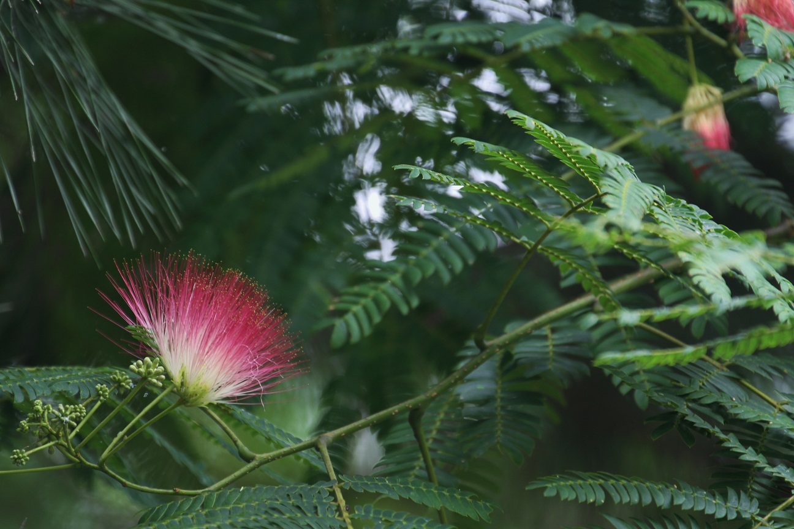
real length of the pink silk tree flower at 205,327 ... 2.2 inches
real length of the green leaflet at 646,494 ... 2.4 inches
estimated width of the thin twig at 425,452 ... 0.1 inches
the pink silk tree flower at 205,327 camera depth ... 10.0 inches
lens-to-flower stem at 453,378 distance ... 10.7 inches
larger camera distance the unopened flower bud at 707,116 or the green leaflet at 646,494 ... the unopened flower bud
